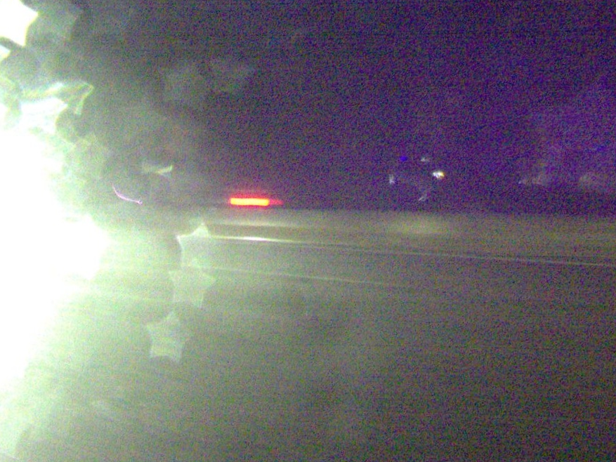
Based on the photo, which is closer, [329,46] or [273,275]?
[273,275]

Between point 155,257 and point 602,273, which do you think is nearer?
point 602,273

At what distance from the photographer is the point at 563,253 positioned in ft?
44.2

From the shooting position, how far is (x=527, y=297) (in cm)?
908

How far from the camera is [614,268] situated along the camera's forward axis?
1231 cm

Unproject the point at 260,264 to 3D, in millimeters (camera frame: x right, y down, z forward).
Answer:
(-894, 590, 12867)

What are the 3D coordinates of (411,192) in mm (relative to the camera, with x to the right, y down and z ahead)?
(9173, -3461, 65181)

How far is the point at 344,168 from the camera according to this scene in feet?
218

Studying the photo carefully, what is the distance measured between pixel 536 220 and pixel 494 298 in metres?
5.22

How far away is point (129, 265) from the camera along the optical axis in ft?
41.5

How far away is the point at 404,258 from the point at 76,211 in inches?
476

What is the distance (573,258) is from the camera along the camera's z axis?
13359mm

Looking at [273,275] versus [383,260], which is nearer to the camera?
[273,275]

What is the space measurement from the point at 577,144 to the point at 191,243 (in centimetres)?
4026

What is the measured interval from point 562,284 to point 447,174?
2161 inches

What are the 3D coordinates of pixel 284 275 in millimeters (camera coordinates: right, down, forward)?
(-403, 685, 11226)

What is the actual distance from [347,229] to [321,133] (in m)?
48.2

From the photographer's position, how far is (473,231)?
14578mm

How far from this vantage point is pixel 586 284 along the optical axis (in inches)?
402

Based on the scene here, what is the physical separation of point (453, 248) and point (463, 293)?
5297mm

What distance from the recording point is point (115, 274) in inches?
456

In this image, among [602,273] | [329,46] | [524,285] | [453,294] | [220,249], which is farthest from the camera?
[329,46]

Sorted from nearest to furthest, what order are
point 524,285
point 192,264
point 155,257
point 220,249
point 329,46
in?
point 524,285 → point 192,264 → point 155,257 → point 220,249 → point 329,46
